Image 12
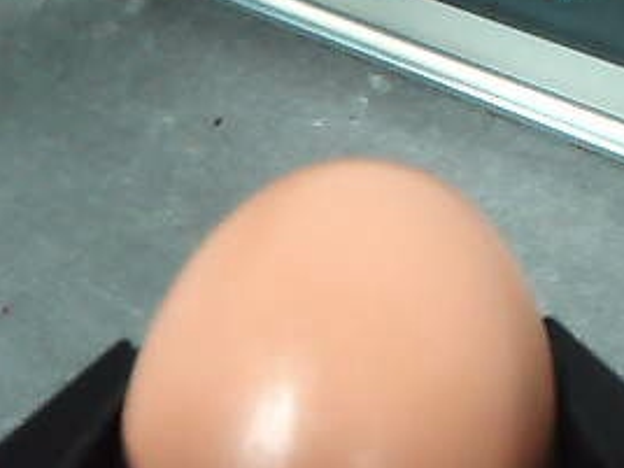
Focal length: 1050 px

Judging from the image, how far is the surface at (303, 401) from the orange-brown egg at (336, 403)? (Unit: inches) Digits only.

0.1

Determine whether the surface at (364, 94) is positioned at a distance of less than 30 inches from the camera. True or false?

true

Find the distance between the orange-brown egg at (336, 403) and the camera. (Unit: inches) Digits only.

3.4

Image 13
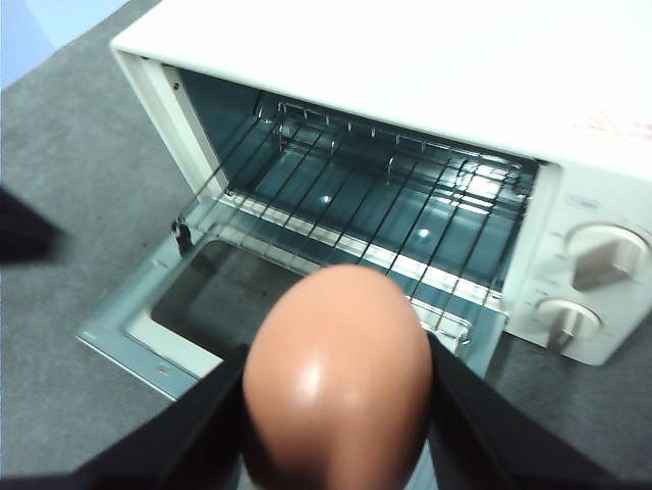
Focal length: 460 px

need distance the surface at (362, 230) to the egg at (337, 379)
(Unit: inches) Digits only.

13.0

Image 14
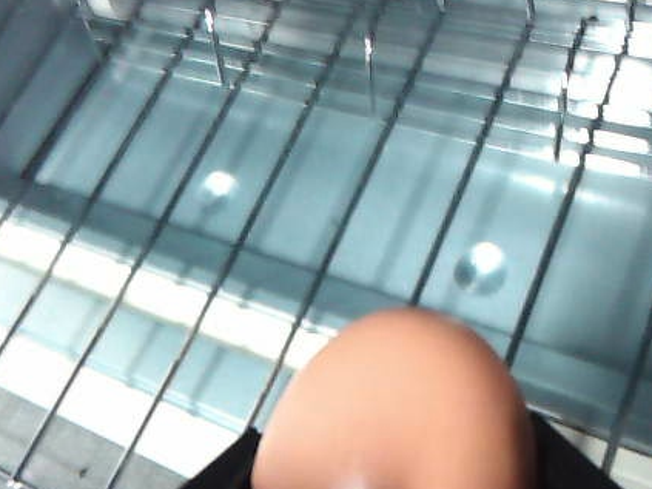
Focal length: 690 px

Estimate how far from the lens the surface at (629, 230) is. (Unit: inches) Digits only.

7.8

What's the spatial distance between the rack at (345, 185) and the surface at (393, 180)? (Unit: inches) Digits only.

0.7

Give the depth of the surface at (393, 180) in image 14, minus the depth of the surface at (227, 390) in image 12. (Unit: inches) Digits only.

5.4

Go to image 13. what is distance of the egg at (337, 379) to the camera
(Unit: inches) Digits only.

3.5

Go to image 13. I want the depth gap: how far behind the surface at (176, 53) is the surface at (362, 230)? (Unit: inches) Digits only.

5.0

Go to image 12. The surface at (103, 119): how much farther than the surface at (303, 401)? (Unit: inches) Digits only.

14.0

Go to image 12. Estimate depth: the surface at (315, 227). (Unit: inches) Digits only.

3.9

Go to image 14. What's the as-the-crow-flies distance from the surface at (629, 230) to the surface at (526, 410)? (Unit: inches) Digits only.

4.7

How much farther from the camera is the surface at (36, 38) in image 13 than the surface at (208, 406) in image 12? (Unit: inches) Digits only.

23.9

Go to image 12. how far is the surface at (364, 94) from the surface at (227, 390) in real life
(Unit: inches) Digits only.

13.5

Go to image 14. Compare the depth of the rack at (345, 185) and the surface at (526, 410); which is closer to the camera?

surface at (526, 410)

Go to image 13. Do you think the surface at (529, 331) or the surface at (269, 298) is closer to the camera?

surface at (529, 331)

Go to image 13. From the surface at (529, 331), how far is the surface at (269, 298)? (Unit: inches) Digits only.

8.4

